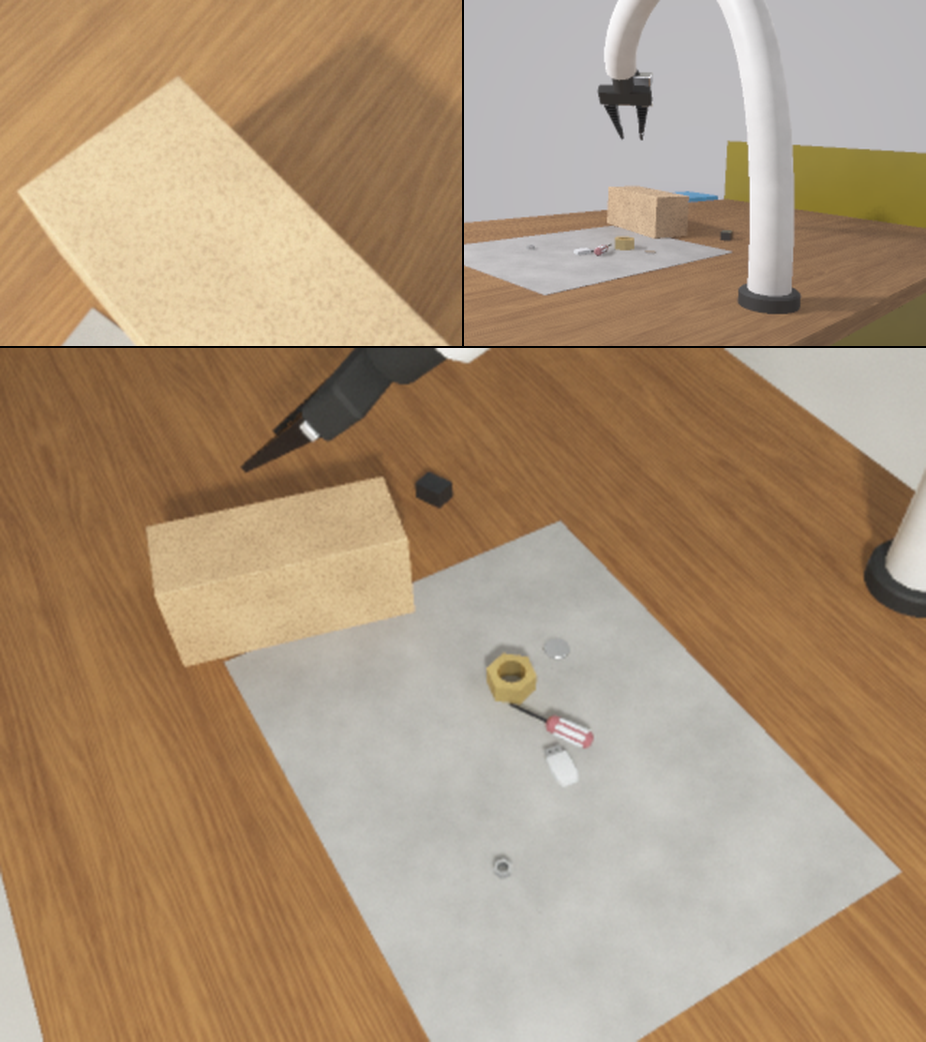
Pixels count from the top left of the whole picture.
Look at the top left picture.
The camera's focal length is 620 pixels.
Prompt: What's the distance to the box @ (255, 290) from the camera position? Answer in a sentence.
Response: The box @ (255, 290) has a depth from the camera of 25.2 centimetres.

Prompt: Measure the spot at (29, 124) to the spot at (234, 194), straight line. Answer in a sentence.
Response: The spot at (29, 124) and the spot at (234, 194) are 17.6 centimetres apart.

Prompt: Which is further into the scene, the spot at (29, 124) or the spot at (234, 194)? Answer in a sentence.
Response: As for the spot at (29, 124) and the spot at (234, 194), the farther away is the spot at (29, 124).

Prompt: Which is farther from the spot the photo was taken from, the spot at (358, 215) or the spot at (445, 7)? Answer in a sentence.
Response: When the spot at (358, 215) and the spot at (445, 7) are compared by camera distance, the farther is the spot at (445, 7).

